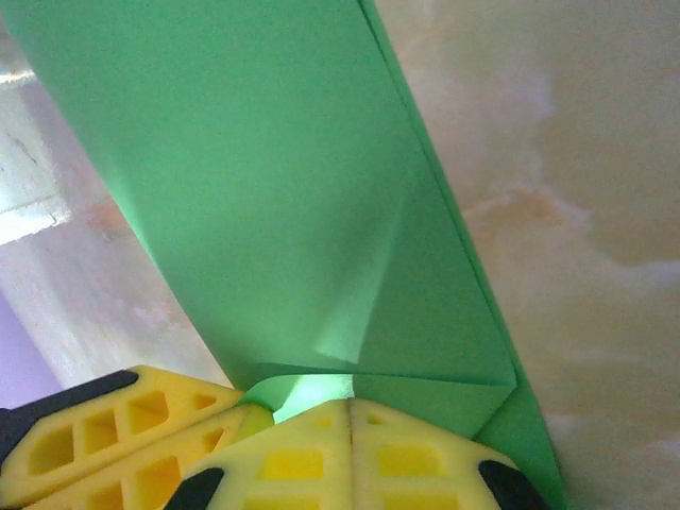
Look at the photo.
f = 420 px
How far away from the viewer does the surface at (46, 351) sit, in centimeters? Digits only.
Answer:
50.1
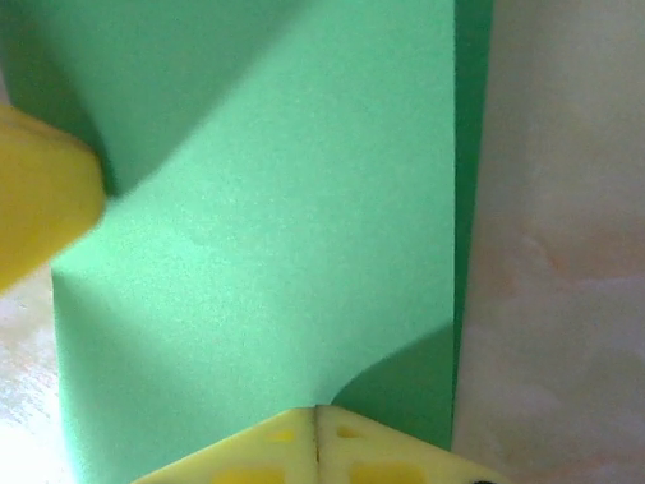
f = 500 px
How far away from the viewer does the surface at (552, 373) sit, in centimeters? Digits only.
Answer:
7.4
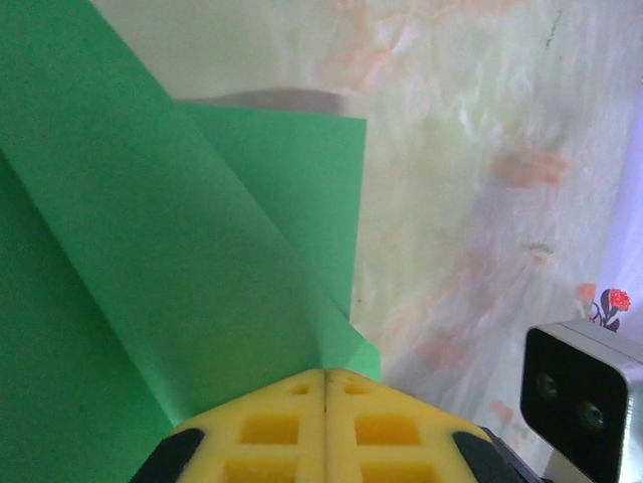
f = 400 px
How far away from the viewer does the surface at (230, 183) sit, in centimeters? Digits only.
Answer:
7.3
